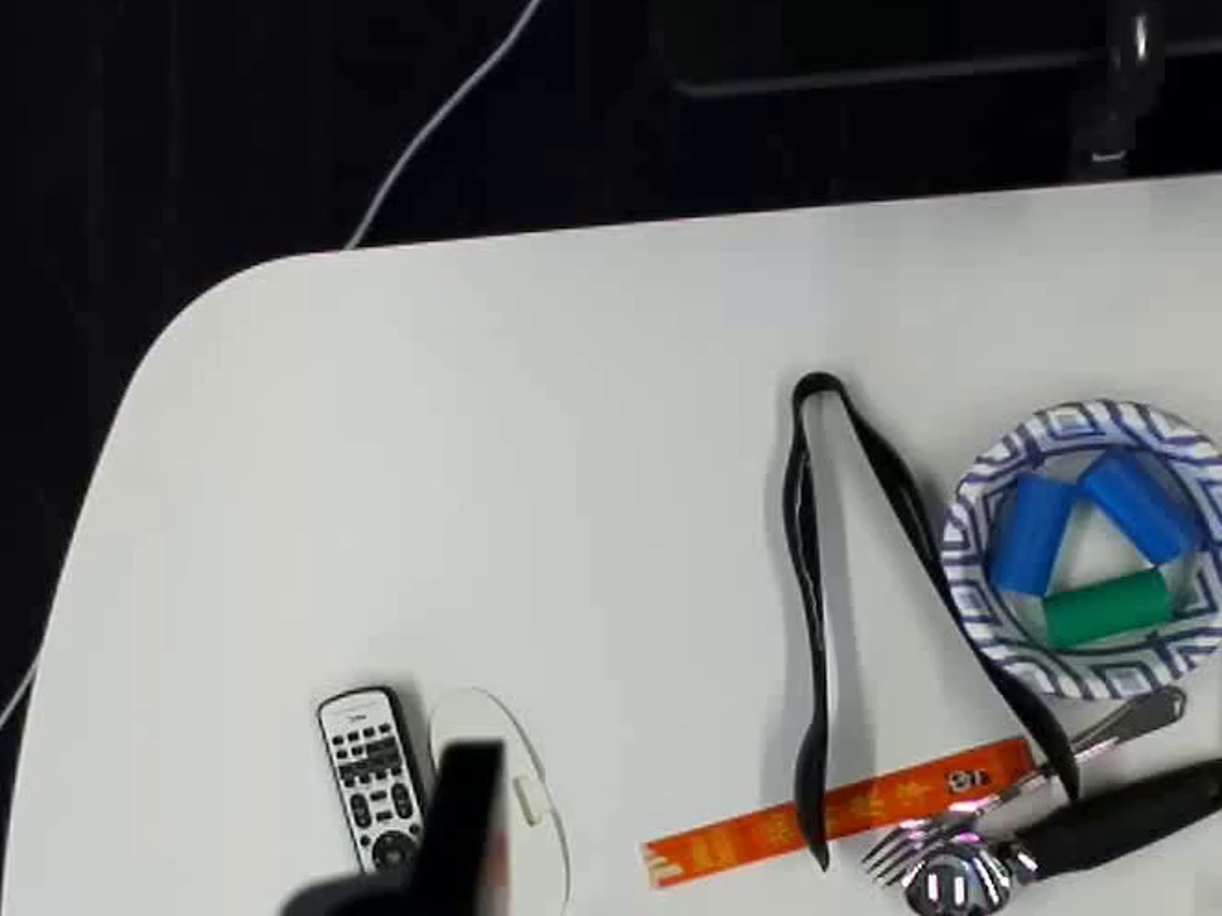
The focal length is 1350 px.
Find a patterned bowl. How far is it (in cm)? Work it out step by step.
Location: (1141, 660)
Edge pixels: (1049, 407), (1152, 688)
Size in pixels = sqrt((1152 - 1049)^2 + (688 - 407)^2) = 299 px
Real size: about 15.2 cm
Distance = focal length * real size / size in pixels = 1350 * 15.2 / 299 = 68.6 cm
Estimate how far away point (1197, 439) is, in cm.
66.3
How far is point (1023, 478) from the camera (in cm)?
68.9
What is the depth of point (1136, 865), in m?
0.72
